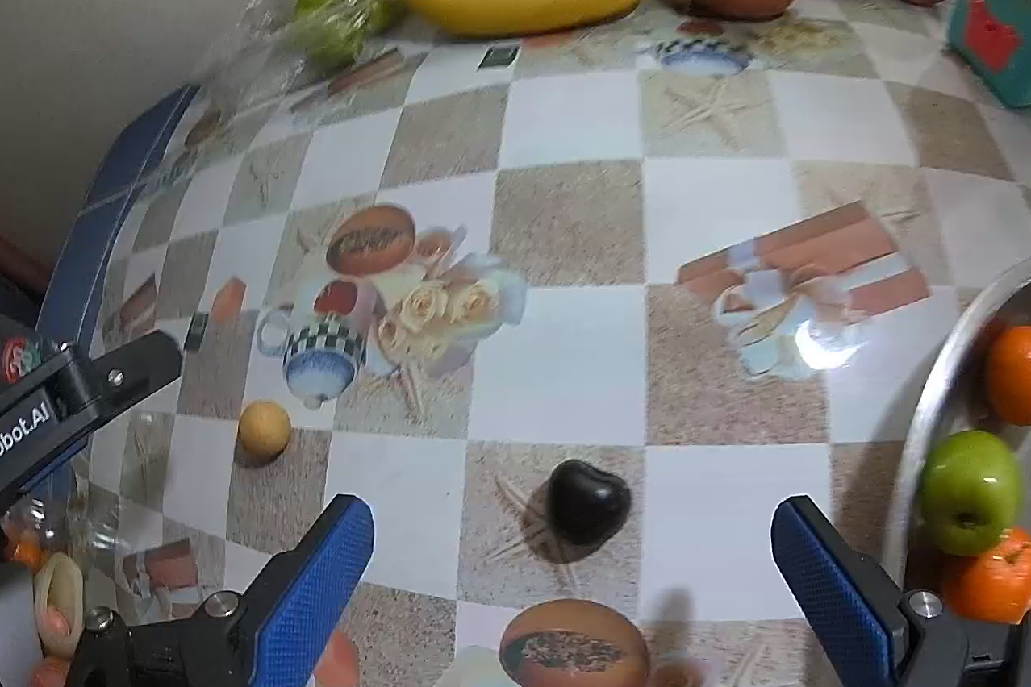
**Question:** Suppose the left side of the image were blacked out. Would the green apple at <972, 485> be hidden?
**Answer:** no

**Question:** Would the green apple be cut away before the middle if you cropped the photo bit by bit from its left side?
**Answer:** no

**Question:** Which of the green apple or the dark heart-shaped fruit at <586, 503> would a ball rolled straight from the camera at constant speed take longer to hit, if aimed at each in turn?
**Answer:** the dark heart-shaped fruit

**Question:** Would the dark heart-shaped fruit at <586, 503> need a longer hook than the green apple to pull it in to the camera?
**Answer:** yes

